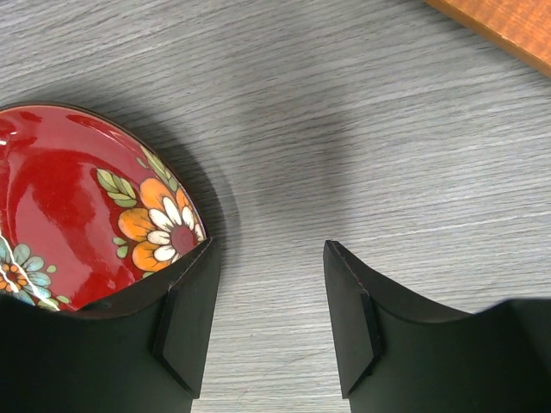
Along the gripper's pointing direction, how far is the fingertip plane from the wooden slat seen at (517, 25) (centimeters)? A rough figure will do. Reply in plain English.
The forward offset of the wooden slat seen at (517, 25) from the gripper's fingertips along the gripper's axis is 3 cm.

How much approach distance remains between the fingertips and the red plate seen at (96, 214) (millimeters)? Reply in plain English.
In the pointing direction, the distance still to close between the jaws and the red plate seen at (96, 214) is 31 mm.

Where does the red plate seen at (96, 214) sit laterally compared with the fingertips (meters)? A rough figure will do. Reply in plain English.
The horizontal offset in the image from the tool tip to the red plate seen at (96, 214) is 0.10 m to the left.

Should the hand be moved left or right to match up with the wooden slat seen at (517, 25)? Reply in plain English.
To center on the wooden slat seen at (517, 25), the arm must translate right.

